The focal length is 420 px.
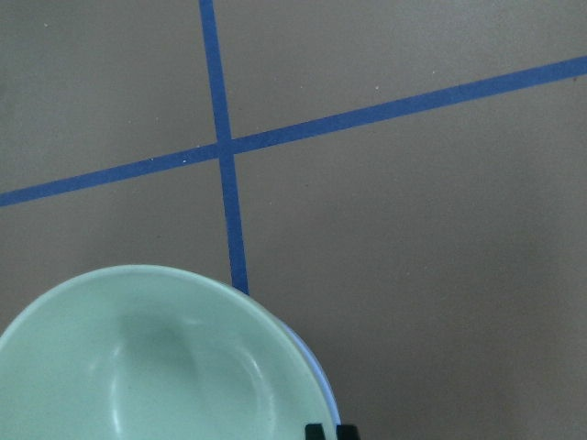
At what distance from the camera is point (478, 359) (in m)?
0.215

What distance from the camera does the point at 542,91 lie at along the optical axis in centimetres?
22.7

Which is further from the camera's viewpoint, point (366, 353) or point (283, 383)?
point (366, 353)

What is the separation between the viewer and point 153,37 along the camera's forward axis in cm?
29.5

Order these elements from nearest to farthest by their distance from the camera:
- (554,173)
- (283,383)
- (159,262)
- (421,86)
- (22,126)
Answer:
(283,383), (554,173), (421,86), (159,262), (22,126)

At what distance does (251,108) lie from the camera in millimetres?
267

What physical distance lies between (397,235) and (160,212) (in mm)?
149

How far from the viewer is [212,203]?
0.265 meters

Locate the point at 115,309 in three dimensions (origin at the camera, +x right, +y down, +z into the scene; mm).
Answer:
(-82, 42, 194)

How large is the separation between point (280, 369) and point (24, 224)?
0.220 metres

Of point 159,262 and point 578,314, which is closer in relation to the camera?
point 578,314

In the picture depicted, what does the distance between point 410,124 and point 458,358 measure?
130 mm

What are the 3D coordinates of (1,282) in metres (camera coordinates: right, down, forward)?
(-0.205, 0.045, 0.296)

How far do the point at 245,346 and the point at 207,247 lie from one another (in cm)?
7.9

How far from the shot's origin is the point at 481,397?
0.697 ft

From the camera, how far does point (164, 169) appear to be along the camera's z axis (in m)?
0.277

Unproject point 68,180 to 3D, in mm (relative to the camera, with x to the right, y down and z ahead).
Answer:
(-157, -27, 295)

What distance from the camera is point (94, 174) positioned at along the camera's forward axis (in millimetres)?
290

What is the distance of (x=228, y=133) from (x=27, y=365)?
16.4 cm

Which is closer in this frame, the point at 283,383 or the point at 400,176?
the point at 283,383

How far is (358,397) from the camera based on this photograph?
0.227 meters

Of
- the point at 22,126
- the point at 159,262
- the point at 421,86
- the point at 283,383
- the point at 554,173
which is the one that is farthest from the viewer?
the point at 22,126

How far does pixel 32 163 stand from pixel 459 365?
1.014 feet
